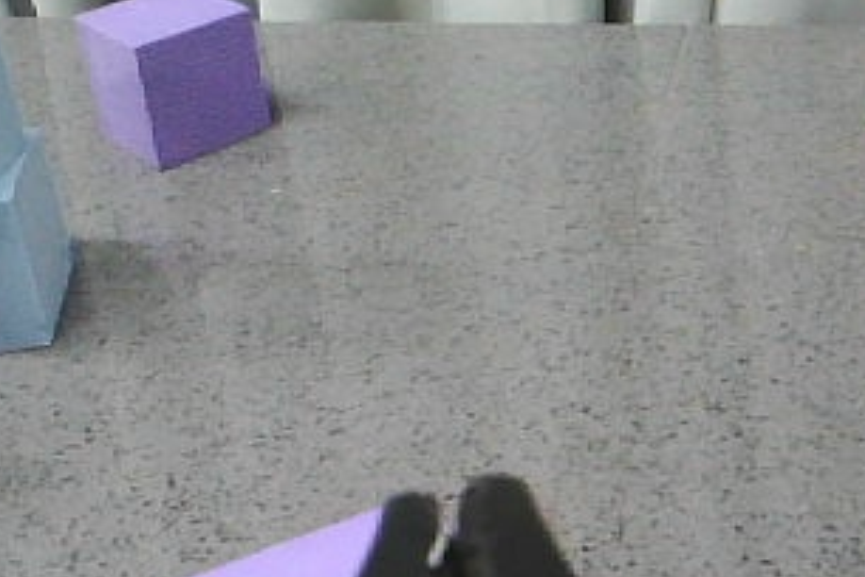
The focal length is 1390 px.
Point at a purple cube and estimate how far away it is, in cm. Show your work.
Pixel: (173, 52)
Edges: (96, 99), (255, 49)
Apparent size = √((255 - 96)² + (99 - 49)²) = 167 px
True size ≈ 7.6 cm
Depth = focal length · true size / apparent size = 1390 · 7.6 / 167 = 63.3 cm
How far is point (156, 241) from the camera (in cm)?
56.5
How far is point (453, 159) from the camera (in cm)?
60.6
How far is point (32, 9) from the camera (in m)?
0.845
